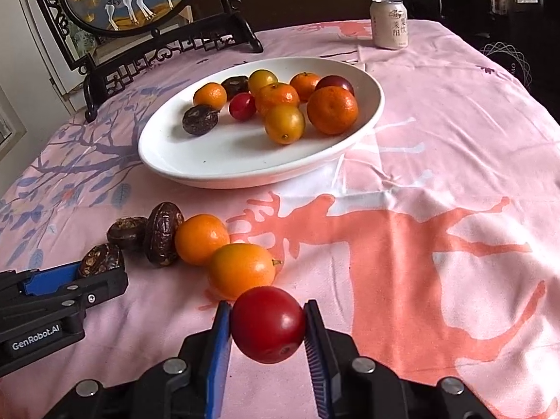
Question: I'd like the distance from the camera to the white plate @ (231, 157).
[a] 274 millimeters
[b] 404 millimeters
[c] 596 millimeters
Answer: a

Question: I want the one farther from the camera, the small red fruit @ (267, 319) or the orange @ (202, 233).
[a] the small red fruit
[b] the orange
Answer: b

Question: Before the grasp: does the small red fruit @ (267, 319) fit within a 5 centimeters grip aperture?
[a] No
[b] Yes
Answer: b

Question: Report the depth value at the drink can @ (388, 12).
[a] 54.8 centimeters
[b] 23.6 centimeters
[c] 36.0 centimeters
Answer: c

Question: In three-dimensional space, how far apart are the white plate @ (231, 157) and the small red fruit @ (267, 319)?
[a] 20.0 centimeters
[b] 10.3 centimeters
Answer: a

